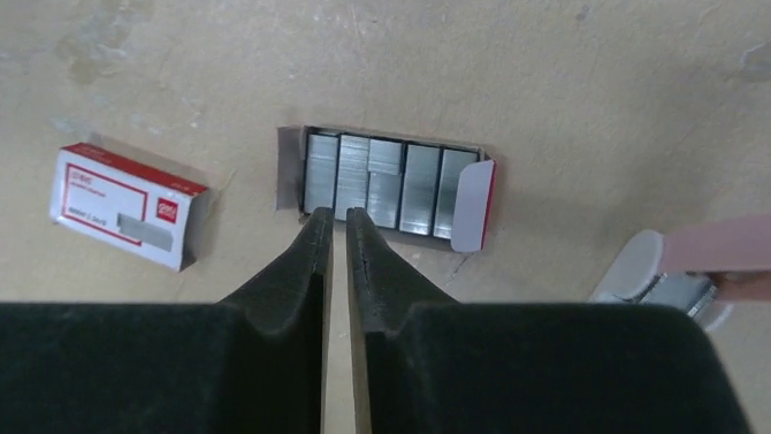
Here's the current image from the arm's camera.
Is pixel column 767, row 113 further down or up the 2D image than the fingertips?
up
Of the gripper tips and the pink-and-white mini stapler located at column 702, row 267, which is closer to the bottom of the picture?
the pink-and-white mini stapler located at column 702, row 267
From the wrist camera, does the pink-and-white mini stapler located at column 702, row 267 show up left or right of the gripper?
right
